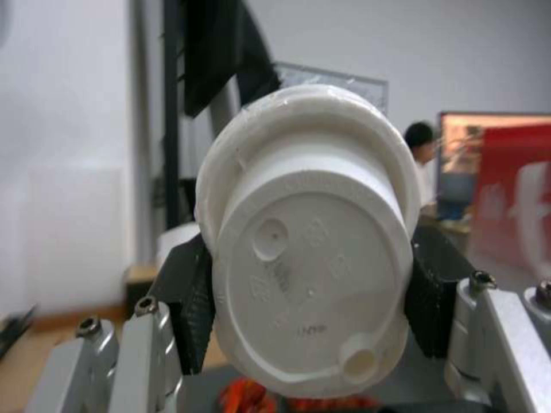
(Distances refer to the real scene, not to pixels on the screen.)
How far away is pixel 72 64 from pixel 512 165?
704 millimetres

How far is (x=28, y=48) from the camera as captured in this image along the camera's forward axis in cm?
48.1

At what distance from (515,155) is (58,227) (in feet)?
2.344

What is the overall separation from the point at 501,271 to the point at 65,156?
715 millimetres

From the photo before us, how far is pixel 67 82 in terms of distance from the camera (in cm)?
50.9

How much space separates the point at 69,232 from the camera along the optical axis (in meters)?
0.519

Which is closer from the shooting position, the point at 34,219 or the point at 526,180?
the point at 526,180

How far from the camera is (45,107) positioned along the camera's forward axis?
49.8 centimetres

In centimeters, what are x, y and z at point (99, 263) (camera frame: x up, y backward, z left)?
(-8.2, -55.3, 34.7)

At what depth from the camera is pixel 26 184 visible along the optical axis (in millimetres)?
493

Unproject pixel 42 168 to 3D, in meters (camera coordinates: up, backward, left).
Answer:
(0.054, -0.502, 0.420)

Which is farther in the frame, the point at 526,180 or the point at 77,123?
the point at 77,123

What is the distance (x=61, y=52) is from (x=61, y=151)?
13.4 cm

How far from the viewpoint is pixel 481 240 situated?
1.263 ft

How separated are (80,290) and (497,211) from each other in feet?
2.270

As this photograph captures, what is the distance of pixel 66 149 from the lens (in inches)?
20.33

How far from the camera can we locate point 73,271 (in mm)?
525

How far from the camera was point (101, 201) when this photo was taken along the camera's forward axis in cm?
55.0

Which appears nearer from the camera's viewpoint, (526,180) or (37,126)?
(526,180)

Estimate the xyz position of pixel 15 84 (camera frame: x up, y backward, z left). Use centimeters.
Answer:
(16.1, -47.8, 44.6)

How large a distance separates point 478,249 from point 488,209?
47 millimetres
